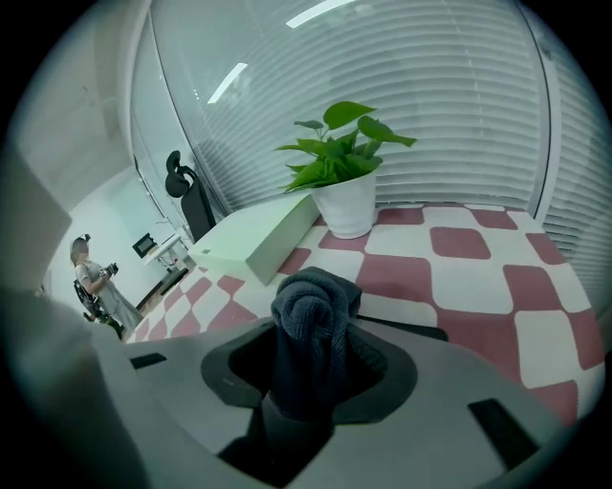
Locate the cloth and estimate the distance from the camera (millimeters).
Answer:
[313,310], 83 millimeters

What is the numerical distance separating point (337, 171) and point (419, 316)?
0.19 meters

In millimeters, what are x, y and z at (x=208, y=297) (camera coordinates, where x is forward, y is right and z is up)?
(236, -188, -104)

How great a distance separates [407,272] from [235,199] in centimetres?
68.6

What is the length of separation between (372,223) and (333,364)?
0.23m

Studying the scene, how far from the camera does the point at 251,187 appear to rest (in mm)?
512

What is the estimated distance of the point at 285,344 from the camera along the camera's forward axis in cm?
8.2

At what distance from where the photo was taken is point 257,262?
0.20 metres

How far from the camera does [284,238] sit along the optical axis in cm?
24.8

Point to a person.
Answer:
(97, 282)

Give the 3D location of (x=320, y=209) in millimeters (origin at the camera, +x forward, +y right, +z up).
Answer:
(228, 22, 55)

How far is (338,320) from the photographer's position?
0.09m

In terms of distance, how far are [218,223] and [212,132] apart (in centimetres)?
37.0

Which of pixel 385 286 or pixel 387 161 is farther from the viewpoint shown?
pixel 387 161

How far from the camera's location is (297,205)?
0.28m

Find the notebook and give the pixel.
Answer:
(402, 329)

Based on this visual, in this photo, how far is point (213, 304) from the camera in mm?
217

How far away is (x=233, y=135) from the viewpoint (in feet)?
1.27

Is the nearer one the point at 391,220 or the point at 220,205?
the point at 391,220
